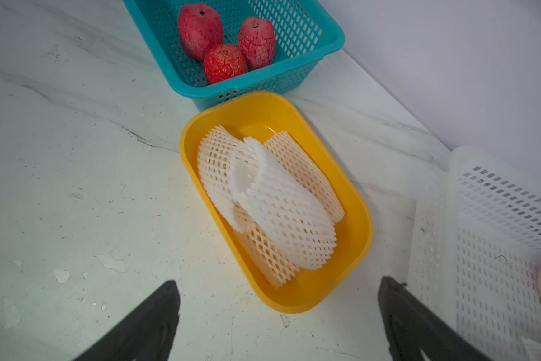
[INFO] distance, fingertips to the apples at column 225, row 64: 29.7 centimeters
